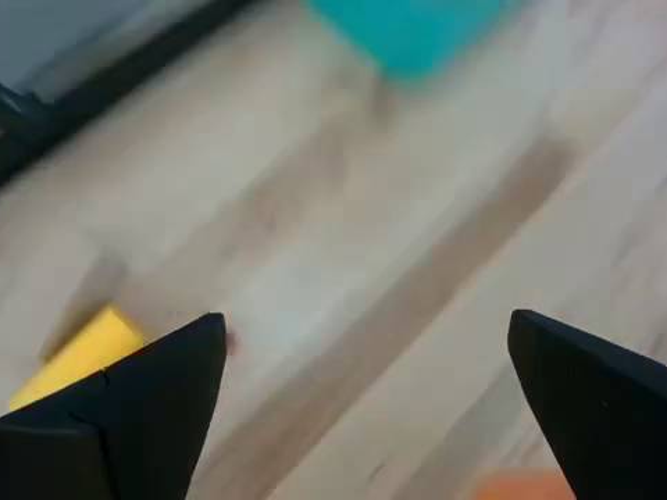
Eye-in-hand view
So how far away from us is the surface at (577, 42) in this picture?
31.1 cm.
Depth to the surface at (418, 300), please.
Estimated at 24.9 cm.
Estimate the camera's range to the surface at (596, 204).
Approximately 27.4 cm.
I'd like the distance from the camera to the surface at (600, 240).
I'd say 26.6 cm.
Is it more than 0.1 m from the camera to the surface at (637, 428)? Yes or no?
No
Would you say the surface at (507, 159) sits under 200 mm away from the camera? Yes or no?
No
